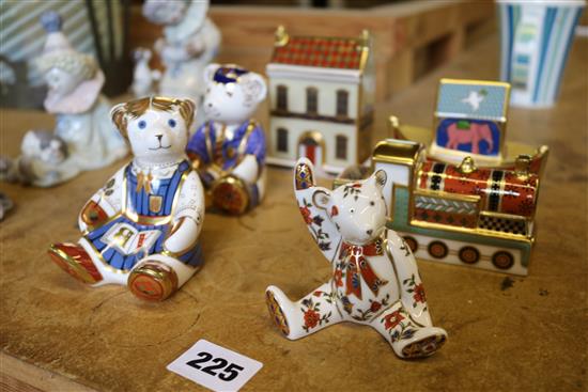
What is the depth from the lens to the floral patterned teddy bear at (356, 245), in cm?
30.2
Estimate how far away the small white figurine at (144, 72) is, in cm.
59.1
